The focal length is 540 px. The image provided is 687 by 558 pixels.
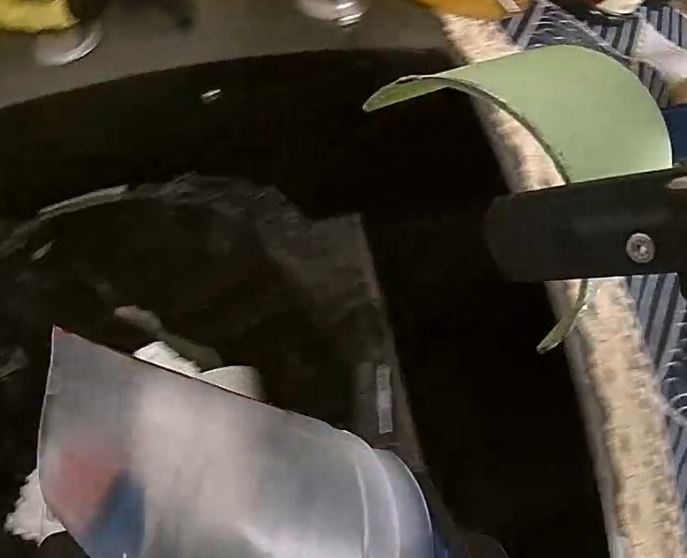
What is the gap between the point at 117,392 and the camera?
8.1 centimetres

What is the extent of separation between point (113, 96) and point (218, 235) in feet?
0.30

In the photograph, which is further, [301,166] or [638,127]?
[301,166]

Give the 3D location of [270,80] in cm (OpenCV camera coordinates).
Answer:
(-3.5, -10.4, 27.0)

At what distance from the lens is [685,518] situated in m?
0.21

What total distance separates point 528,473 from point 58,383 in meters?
0.24

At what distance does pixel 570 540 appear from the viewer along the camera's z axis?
0.728ft

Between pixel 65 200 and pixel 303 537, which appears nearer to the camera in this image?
pixel 303 537

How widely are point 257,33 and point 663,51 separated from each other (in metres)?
0.30

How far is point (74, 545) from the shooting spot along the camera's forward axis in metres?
0.07

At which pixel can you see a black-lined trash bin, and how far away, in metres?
[131,255], 0.303 metres

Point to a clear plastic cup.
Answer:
[246, 535]

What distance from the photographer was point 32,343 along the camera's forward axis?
296 mm

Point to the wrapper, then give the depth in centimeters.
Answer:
[573, 112], 11.2 centimeters

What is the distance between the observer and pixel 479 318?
0.988ft

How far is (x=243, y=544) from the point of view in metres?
0.08

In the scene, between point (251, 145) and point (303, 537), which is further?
point (251, 145)

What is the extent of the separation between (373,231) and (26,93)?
0.892 feet

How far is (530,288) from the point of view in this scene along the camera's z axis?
9.98 inches

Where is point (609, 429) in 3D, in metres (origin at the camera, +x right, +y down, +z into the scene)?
(0.123, 0.064, 0.220)
